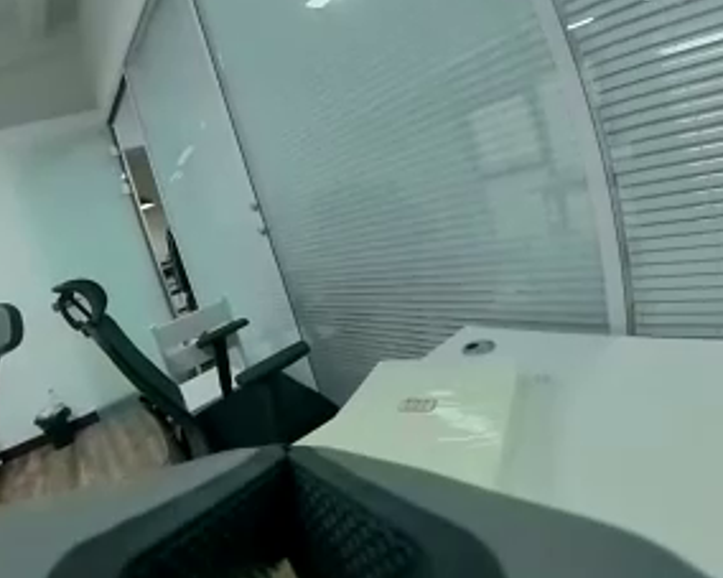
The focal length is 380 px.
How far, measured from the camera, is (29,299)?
220.1 cm

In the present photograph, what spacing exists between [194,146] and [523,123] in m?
1.351

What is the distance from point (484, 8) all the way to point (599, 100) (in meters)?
0.245

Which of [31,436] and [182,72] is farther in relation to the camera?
[31,436]

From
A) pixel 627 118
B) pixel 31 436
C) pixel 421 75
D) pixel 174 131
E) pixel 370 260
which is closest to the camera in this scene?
pixel 627 118

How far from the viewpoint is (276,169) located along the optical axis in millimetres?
1148

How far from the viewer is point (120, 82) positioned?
1906 millimetres

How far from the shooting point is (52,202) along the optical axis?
2291 millimetres

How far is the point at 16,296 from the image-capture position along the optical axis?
2139mm

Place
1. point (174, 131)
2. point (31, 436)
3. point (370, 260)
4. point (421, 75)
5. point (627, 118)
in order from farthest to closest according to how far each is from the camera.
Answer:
point (31, 436), point (174, 131), point (370, 260), point (421, 75), point (627, 118)

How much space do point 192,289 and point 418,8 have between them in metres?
2.009

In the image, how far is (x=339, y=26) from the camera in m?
0.765

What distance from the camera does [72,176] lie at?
2.382 metres

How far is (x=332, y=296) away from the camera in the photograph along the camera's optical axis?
3.931 ft

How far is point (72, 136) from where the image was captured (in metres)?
2.363

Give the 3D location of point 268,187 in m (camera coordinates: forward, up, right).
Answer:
(1.222, 0.339, -0.306)

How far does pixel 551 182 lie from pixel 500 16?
291 millimetres

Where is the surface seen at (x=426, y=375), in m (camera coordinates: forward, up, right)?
(0.613, -0.138, 0.104)

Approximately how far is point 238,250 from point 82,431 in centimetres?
221.1

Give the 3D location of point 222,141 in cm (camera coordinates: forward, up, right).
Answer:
(129.7, 54.9, -50.9)

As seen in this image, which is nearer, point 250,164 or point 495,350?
point 495,350

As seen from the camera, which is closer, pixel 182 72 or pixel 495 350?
pixel 495 350

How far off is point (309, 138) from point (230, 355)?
41.07 inches
